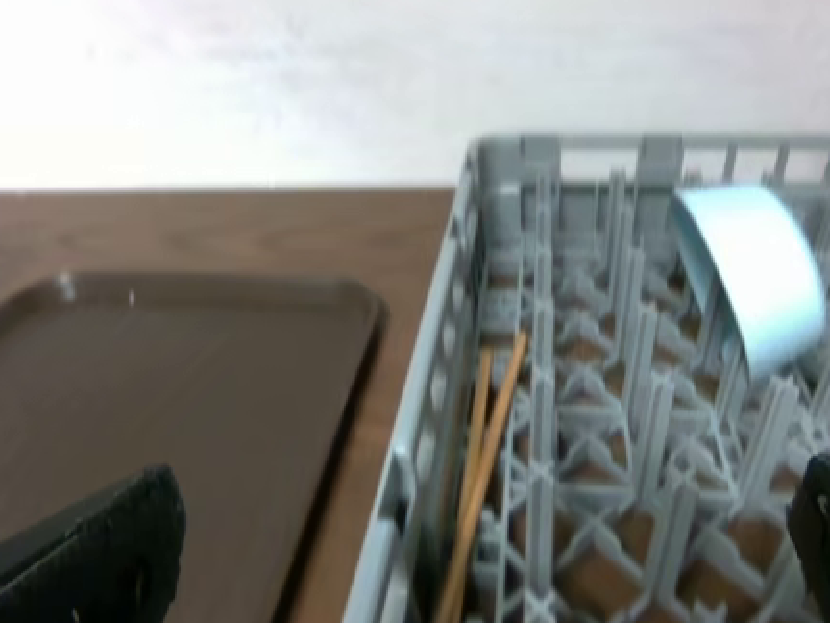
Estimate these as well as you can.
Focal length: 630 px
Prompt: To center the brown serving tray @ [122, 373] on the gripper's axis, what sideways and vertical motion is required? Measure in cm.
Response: left 24.5, then down 15.9

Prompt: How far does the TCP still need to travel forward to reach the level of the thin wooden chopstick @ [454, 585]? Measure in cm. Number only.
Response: 12.0

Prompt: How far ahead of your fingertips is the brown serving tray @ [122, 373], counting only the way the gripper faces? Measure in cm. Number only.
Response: 28.8

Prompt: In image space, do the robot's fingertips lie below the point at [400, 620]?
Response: no

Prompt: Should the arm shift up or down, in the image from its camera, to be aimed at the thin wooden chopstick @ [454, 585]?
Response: down

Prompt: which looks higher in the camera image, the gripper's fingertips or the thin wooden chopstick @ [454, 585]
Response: the gripper's fingertips

